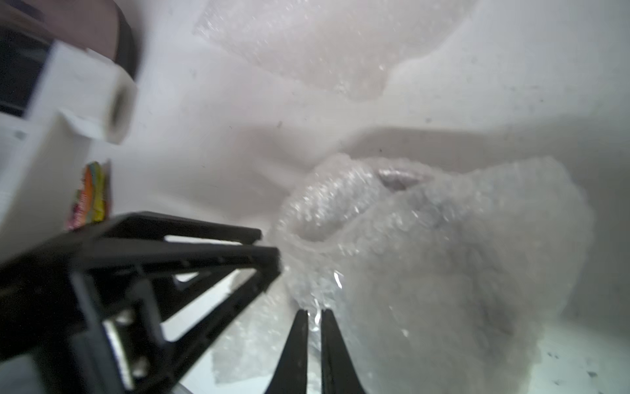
**Looking at this photo, what's the depth of point [541, 354], in inches? Just the number.**
5.3

**Tell me: point [326, 14] or point [224, 80], which is nearer the camera?**
point [326, 14]

**Point [224, 80] from point [406, 105], distance, in inches? Just the number.**
8.3

**What's the front-to-back distance from point [61, 46] to point [406, 105], relative to the camera, in inches? Just the number.**
3.7

**Of the two, point [239, 63] and point [509, 74], which is closest to the camera?**
point [509, 74]

**I'm wondering how far point [239, 63] is from point [326, 14]. In inches, please. Just the number.**
4.3

